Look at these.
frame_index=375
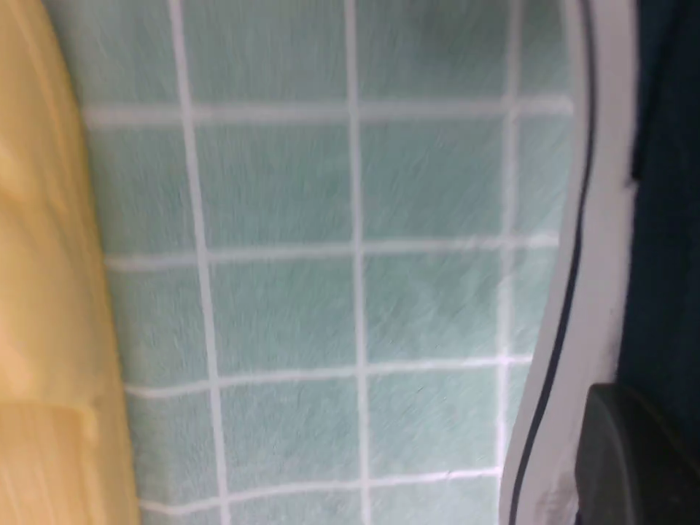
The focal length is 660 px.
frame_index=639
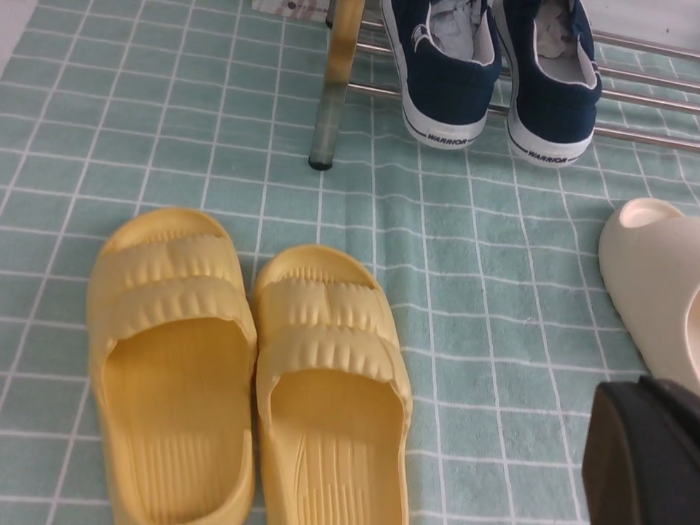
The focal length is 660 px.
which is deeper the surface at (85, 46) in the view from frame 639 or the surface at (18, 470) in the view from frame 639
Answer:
surface at (85, 46) in the view from frame 639
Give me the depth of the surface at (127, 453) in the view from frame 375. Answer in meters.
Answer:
0.210
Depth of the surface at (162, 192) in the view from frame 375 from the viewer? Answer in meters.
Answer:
0.198
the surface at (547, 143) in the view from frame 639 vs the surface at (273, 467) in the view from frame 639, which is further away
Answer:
surface at (547, 143) in the view from frame 639
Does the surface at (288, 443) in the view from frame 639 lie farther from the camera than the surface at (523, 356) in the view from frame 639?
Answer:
No.
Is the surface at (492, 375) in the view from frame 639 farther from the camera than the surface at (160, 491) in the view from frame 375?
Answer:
Yes.
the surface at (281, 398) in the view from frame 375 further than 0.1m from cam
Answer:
Yes.
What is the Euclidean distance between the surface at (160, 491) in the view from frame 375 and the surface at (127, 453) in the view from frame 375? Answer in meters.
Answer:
0.019
